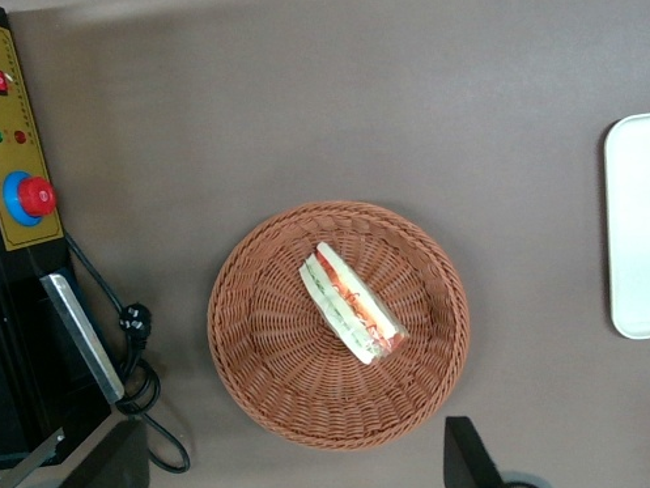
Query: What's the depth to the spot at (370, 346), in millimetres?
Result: Approx. 491 millimetres.
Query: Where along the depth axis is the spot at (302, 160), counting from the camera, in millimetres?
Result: Approx. 591 millimetres.
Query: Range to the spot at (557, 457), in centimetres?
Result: Approx. 62.7 centimetres.
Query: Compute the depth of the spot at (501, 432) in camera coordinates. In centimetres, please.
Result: Approx. 62.8 centimetres.
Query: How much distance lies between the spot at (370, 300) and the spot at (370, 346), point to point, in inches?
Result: Approx. 1.8 inches.
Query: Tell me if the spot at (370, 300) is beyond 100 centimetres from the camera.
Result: No.
